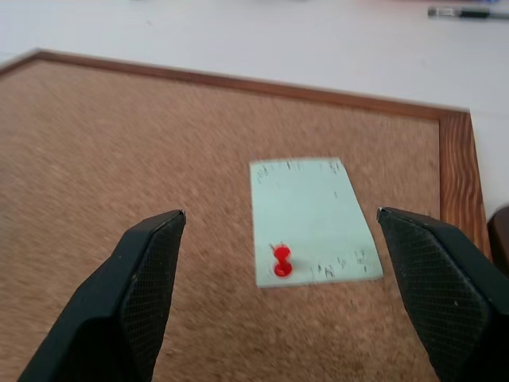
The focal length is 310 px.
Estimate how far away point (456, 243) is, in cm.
7.1
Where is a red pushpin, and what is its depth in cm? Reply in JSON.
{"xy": [281, 251], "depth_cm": 12.1}
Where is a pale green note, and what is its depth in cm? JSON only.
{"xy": [306, 208], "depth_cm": 14.9}
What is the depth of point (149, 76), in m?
0.263
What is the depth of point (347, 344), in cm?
10.5
